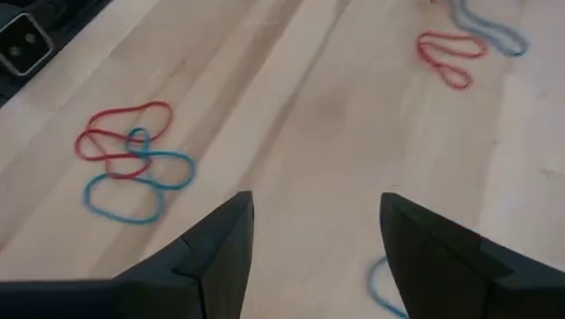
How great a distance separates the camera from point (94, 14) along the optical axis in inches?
14.03

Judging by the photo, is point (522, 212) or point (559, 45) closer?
point (522, 212)

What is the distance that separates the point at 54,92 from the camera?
0.314 metres

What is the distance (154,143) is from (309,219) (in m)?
0.147

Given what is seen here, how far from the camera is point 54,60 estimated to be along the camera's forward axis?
12.93 inches

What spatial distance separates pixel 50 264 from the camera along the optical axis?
0.253 metres

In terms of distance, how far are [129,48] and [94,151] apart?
114 mm

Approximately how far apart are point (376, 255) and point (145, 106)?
237 mm

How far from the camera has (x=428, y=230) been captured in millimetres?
80

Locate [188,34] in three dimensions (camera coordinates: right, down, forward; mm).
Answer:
(-97, -128, 354)

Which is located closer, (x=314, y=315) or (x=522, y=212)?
(x=314, y=315)

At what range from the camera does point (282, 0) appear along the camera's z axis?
0.385 m

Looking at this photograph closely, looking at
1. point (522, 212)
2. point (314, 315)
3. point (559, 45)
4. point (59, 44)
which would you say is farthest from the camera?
point (559, 45)

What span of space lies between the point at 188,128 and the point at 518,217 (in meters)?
0.296

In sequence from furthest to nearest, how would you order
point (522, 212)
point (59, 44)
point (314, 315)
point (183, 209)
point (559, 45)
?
1. point (559, 45)
2. point (59, 44)
3. point (522, 212)
4. point (183, 209)
5. point (314, 315)

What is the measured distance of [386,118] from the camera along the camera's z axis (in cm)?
32.8

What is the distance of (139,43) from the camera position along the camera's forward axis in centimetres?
34.5

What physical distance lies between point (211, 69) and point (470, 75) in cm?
26.6

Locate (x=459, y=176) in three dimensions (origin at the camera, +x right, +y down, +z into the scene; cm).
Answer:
(15.7, 1.5, 30.8)

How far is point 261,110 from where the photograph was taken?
12.68 inches

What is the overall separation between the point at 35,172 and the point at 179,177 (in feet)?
0.379

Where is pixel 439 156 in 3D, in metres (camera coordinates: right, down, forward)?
(0.143, -0.003, 0.315)
